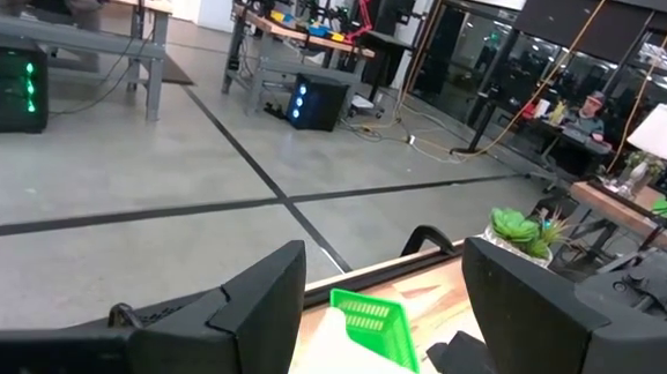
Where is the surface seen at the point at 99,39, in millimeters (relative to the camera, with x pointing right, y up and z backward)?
(-1400, 885, -2295)

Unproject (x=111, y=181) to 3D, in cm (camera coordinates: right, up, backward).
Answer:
(-115.1, 2.7, -198.1)

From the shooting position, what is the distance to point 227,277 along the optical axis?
1646 mm

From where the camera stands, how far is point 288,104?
370.3 cm

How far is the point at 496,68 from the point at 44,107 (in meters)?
4.12

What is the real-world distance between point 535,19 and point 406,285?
467.5cm

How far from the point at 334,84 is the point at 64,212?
2343 millimetres

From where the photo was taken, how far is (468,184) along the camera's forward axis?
11.854 ft

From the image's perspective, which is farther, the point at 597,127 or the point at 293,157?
the point at 597,127

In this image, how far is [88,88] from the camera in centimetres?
286.2

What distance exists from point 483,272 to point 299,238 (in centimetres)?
199.4

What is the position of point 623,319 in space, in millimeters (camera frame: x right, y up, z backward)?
(48, -22, -58)

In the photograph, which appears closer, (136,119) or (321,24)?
(136,119)

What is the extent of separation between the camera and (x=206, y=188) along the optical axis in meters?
2.19

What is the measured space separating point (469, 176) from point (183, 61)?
3.32m

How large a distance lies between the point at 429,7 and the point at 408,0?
3.651 ft

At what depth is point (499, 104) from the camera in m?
3.99

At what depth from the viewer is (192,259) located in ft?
5.50

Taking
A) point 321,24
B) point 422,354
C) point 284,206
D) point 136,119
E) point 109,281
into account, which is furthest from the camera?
point 321,24

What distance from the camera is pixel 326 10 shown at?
3.25 meters

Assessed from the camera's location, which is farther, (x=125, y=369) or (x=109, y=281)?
(x=109, y=281)

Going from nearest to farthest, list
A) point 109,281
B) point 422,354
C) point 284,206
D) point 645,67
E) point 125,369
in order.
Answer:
point 125,369 < point 422,354 < point 109,281 < point 284,206 < point 645,67

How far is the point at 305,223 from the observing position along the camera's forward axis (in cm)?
218.8
